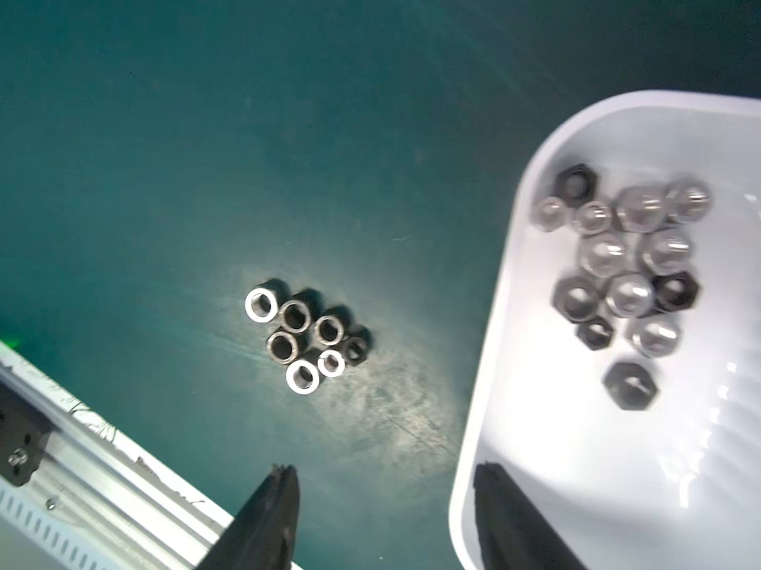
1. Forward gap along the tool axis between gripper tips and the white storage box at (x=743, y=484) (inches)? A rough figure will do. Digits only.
3
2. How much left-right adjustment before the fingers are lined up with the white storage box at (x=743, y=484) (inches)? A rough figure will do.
8 right
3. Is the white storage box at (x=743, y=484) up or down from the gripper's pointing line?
down
